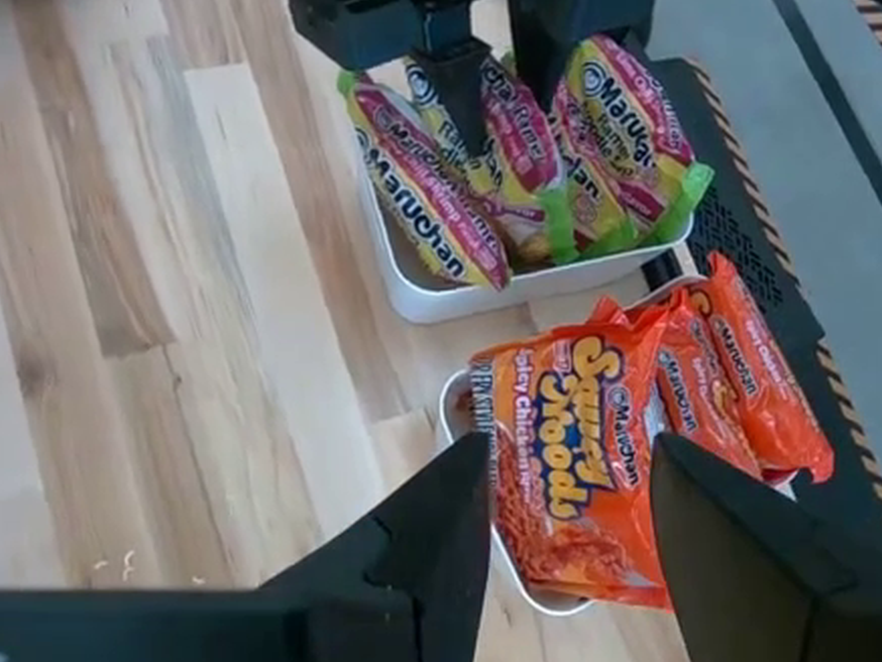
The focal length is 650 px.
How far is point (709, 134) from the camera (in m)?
1.641
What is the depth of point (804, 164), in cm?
171.2
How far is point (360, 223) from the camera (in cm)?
44.7
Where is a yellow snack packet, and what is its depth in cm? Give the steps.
Position in the image: (420, 196)
Edges: (384, 205), (440, 169)
Size in pixels = sqrt((440 - 384)**2 + (205 - 169)**2) = 67 px
Actual size ~ 3.7 cm
Distance = focal length * actual size / size in pixels = 650 * 3.7 / 67 = 35.9 cm
